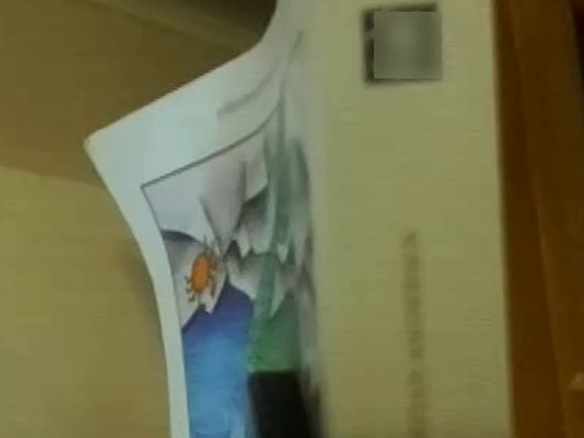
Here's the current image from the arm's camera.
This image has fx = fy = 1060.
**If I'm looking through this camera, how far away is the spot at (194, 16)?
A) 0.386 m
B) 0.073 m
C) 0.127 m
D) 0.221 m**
A) 0.386 m

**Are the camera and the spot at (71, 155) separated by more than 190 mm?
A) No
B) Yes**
B) Yes

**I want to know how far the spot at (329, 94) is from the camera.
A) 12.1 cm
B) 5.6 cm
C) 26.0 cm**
A) 12.1 cm

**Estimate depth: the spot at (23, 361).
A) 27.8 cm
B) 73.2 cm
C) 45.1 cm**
A) 27.8 cm

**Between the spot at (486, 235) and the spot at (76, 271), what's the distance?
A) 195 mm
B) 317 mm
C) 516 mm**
A) 195 mm

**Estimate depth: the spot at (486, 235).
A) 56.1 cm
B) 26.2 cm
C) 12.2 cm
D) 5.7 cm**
C) 12.2 cm

